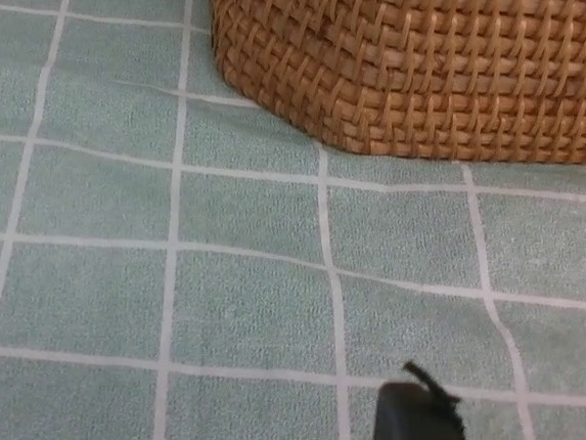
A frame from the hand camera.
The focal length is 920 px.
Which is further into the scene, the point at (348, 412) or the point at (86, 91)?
the point at (86, 91)
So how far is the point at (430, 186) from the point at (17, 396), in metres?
0.15 meters
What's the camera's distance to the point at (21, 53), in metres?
0.32 meters
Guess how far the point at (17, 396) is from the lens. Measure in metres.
0.23 meters
